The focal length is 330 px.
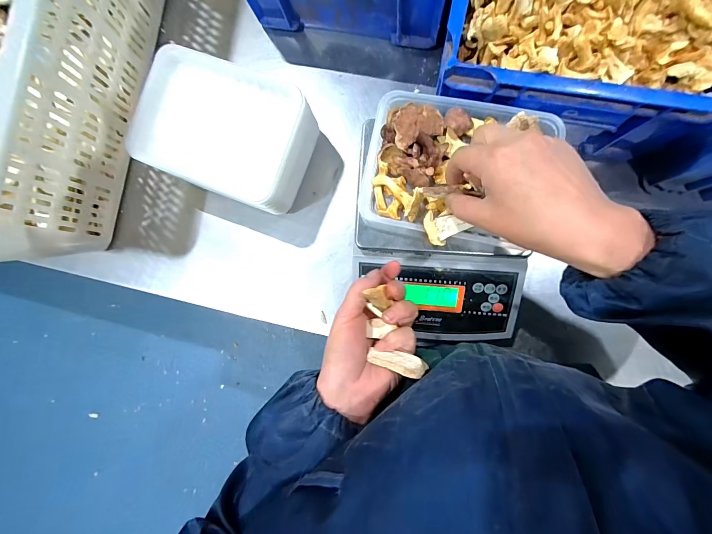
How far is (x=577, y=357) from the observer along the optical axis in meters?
0.398

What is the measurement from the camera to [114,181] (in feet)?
1.431

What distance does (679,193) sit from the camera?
38.9 cm

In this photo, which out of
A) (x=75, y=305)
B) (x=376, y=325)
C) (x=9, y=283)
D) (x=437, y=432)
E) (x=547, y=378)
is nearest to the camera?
(x=437, y=432)

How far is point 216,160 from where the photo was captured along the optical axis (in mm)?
378

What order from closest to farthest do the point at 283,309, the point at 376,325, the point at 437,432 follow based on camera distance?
1. the point at 437,432
2. the point at 376,325
3. the point at 283,309

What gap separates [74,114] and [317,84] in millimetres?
284

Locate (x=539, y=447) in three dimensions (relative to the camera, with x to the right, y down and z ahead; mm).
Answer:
(89, 87, 157)

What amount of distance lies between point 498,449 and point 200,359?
1260 millimetres

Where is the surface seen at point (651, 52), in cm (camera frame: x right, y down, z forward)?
(26.6, -19.3, 29.3)

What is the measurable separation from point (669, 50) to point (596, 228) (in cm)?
23.7

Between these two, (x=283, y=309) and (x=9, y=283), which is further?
(x=9, y=283)

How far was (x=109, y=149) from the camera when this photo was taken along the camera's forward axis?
41.8cm

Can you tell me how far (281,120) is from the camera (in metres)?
0.361

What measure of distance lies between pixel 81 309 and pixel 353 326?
130.4 centimetres

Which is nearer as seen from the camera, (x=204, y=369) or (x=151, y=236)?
(x=151, y=236)

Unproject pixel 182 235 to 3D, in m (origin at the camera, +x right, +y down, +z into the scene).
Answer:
(-0.242, -0.044, 0.455)

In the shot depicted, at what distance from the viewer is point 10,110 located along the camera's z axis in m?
0.291

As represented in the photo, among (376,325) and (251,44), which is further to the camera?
(251,44)

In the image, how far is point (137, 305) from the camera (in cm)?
123.7

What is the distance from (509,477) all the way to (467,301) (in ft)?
0.742

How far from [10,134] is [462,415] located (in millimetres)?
437

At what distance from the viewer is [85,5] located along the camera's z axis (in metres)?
0.348
